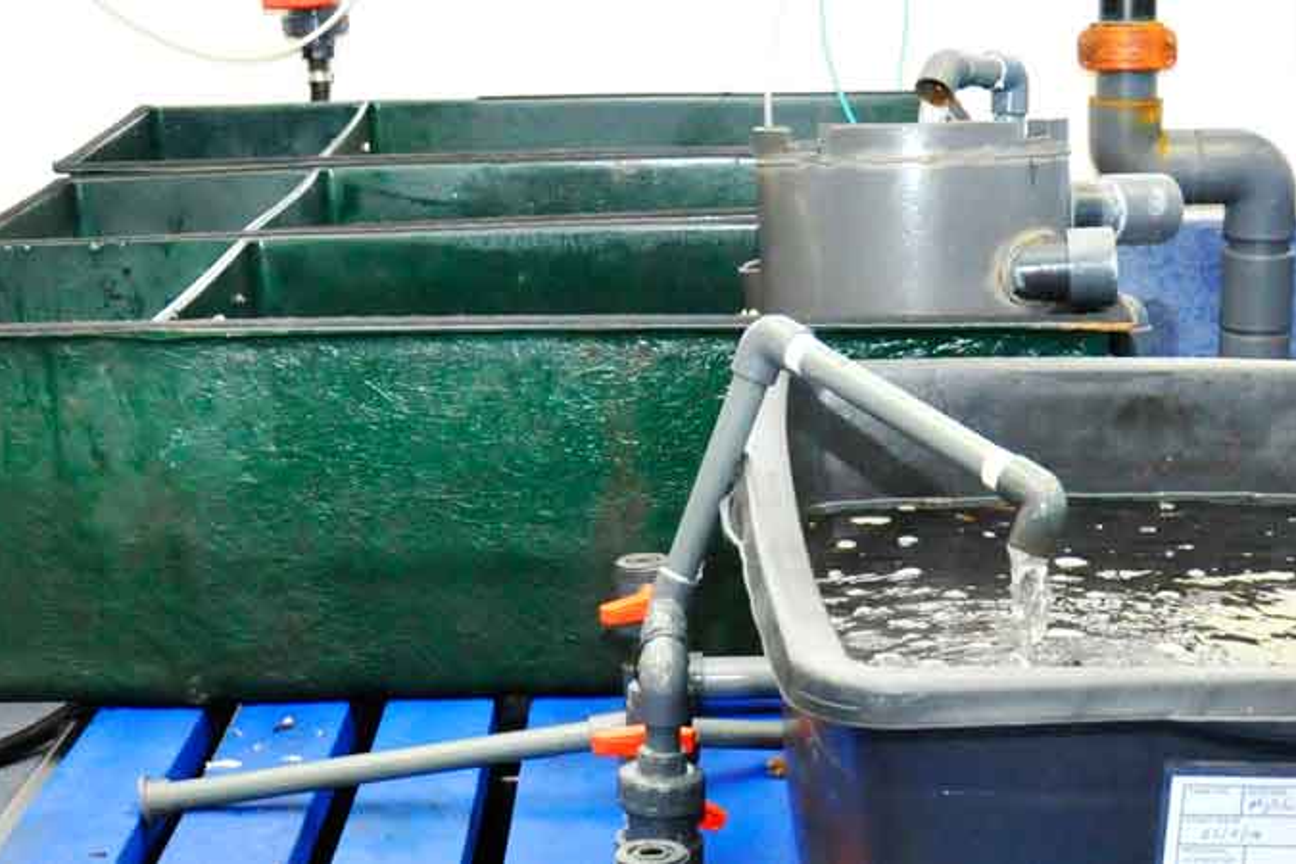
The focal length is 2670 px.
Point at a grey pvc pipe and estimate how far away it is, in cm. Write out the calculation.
Pixel: (419, 767)
Edge pixels: (139, 795), (788, 728)
Span in pixels = sqrt((788 - 139)^2 + (795 - 728)^2) = 652 px
True span: about 63.1 cm
Depth = focal length * true span / span in pixels = 2670 * 63.1 / 652 = 258.4 cm
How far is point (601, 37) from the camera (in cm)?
462.5
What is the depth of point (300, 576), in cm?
275.9
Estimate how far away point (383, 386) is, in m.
2.668
